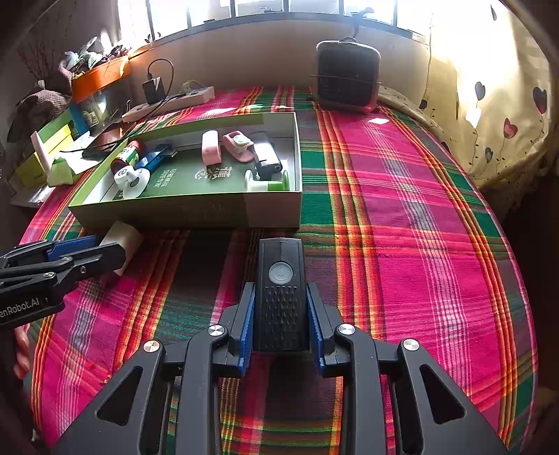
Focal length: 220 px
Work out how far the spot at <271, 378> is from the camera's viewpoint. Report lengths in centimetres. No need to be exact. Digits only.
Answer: 10
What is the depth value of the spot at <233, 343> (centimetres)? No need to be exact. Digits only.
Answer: 7
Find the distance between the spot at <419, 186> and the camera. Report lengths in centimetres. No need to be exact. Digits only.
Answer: 19
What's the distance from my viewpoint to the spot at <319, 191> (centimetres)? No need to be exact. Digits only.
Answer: 18
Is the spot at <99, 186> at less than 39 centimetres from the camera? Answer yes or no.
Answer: Yes
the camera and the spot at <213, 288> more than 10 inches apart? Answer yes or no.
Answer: No
